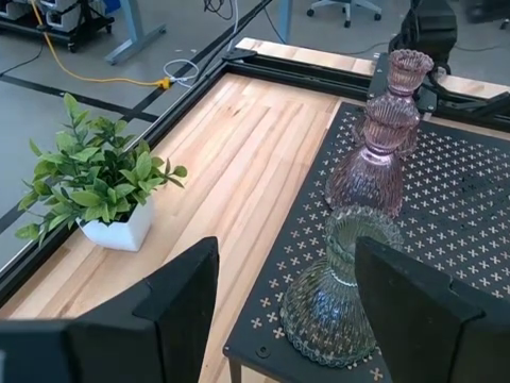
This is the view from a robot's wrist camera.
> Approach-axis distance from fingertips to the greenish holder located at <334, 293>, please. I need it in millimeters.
76 millimeters or so.
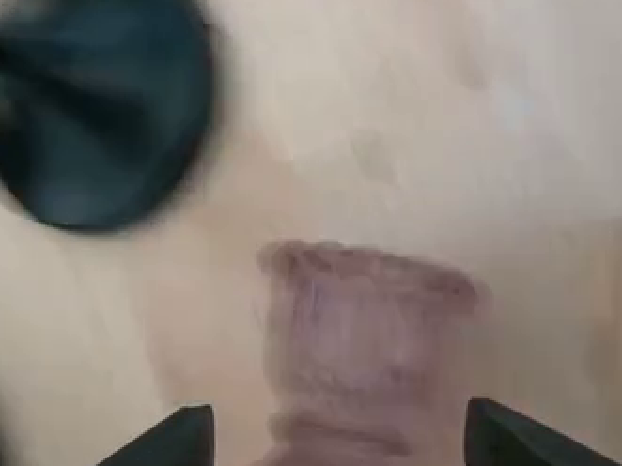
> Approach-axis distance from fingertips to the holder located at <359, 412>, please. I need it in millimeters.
13 millimeters or so.
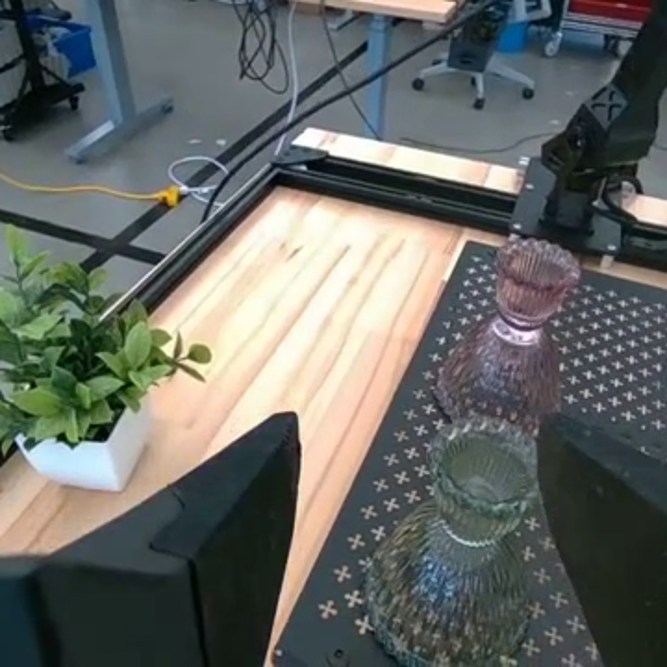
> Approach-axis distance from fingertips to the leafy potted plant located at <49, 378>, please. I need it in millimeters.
217 millimeters or so.
